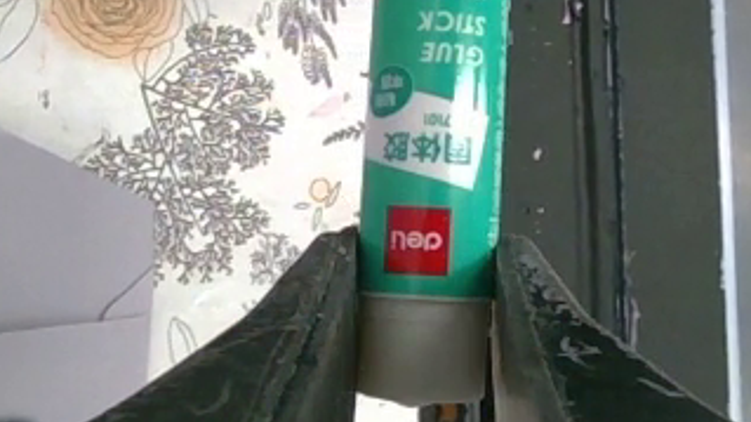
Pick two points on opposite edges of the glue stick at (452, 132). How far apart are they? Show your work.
Physical size ≈ 1.9 cm
Edge pixels: (366, 128), (502, 135)
Size in pixels = √((502 - 366)² + (135 - 128)²) = 136 px
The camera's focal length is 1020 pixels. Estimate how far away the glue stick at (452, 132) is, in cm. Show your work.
Depth = focal length × physical size / size in pixels = 1020 × 1.9 / 136 = 14.2 cm
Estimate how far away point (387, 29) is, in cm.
13.8
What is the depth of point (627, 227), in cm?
40.8
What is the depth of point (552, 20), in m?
0.399
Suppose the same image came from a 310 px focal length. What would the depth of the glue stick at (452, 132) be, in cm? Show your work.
Depth = focal length × physical size / size in pixels = 310 × 1.9 / 136 = 4.3 cm
